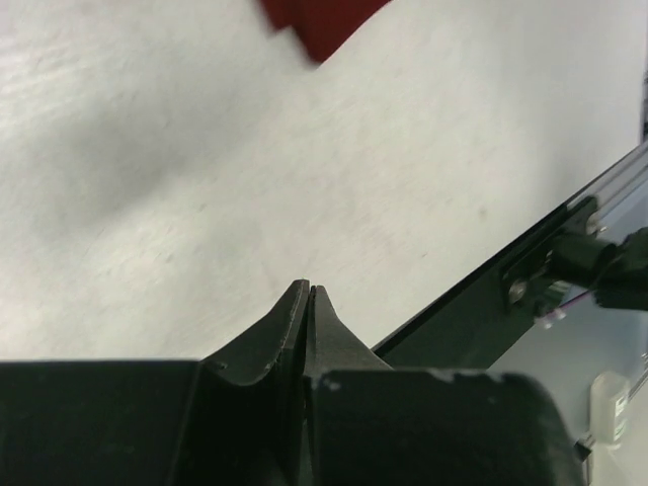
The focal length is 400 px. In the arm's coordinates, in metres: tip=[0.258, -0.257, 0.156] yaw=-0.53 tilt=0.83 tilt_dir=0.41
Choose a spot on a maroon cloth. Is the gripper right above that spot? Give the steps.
Maroon cloth: at (322, 24)
Where the gripper would land: (203, 229)
Offset right in the picture ~ 0.085 m
Offset up in the picture ~ 0.133 m
Picture right, in the arm's axes = (cos(yaw), sin(yaw)) = (cos(-0.53), sin(-0.53)) = (0.863, -0.506)
Picture up, in the arm's axes = (-sin(yaw), cos(yaw)) = (0.506, 0.863)
Move = offset right * picture right + offset up * picture up = 0.085 * (0.863, -0.506) + 0.133 * (0.506, 0.863) = (0.141, 0.072) m
Goal = tip + move = (0.258, -0.257) + (0.141, 0.072) = (0.399, -0.185) m
Distance to move = sqrt(0.141**2 + 0.072**2) = 0.158 m
Lined up (within 0.02 m)? 0.158 >= 0.02, so no
